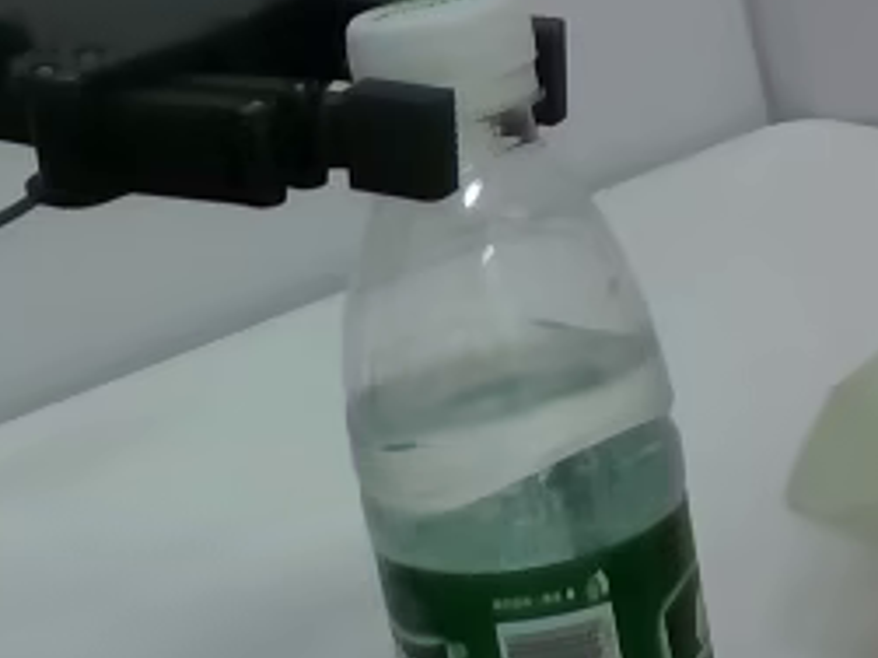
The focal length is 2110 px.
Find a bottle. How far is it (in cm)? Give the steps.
Position in the image: (515, 449)
Opposite edges: (363, 510), (680, 455)
Size in the image = √((680 − 363)² + (510 − 455)²) = 322 px
Actual size ≈ 5.7 cm
Depth = focal length × actual size / size in the image = 2110 × 5.7 / 322 = 37.4 cm
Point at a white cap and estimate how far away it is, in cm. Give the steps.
Position in the image: (463, 40)
Opposite edges: (351, 54), (536, 54)
Size in the image = 536 − 351 = 185 px
Actual size ≈ 3.3 cm
Depth = focal length × actual size / size in the image = 2110 × 3.3 / 185 = 37.6 cm
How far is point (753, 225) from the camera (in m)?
0.842
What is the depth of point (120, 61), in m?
0.375
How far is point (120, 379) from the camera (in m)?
0.888
